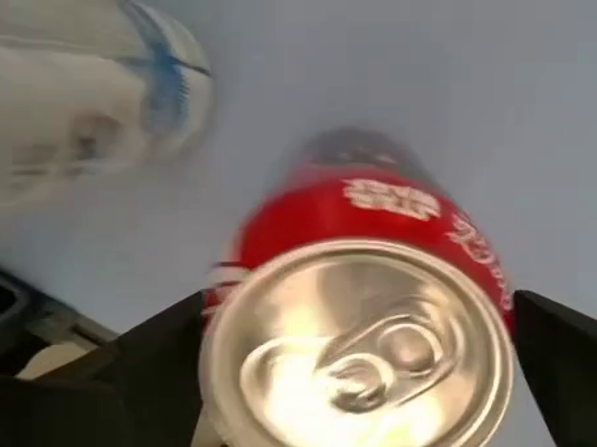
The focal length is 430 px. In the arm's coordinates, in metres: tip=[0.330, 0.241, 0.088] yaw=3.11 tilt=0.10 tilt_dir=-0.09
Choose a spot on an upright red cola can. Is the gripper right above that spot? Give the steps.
Upright red cola can: pixel (359, 353)
Spot straight below the gripper: (370, 309)
Offset right in the image ≈ -0.002 m
Offset up in the image ≈ 0.011 m, after correcting for the viewing angle (in raw pixels, the point is below the landing spot)
Image right, in the arm's axes = (cos(yaw), sin(yaw)) = (cos(3.11), sin(3.11)) = (-1.000, 0.032)
Image up, in the arm's axes = (-sin(yaw), cos(yaw)) = (-0.032, -1.000)
Move = offset right × image right + offset up × image up = -0.002 × (-1.000, 0.032) + 0.011 × (-0.032, -1.000) = (0.002, -0.011) m
Target = tip + move = (0.330, 0.241) + (0.002, -0.011) = (0.332, 0.230) m
Distance to move = √(0.002² + (-0.011)²) = 0.011 m
Lined up (within 0.02 m)? 0.011 < 0.02, so yes
